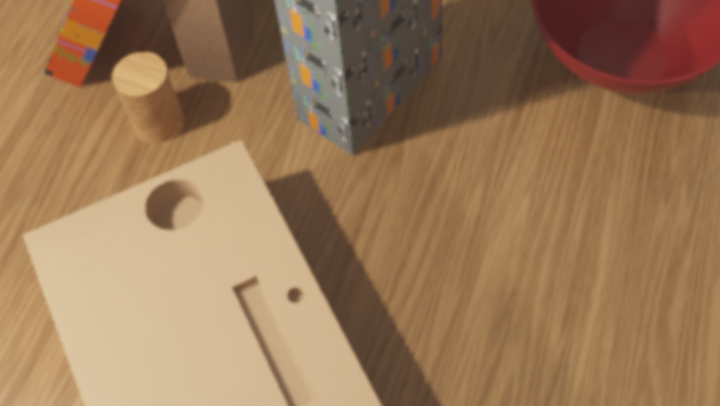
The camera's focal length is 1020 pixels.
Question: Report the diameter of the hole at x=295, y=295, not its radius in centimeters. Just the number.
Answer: 1.0

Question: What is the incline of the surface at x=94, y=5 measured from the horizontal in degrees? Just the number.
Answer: 90

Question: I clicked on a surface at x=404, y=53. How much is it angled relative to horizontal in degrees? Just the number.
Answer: 90

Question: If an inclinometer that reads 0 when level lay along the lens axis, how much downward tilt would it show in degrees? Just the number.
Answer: 61

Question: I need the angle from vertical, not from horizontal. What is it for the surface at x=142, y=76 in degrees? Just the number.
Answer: 90

